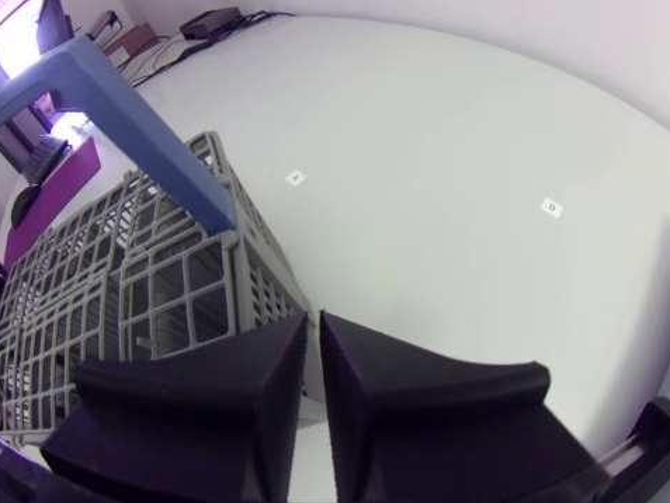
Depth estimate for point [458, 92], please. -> Approx. 31.8 centimeters
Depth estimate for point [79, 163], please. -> Approx. 50.4 centimeters
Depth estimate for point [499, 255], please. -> Approx. 21.0 centimeters
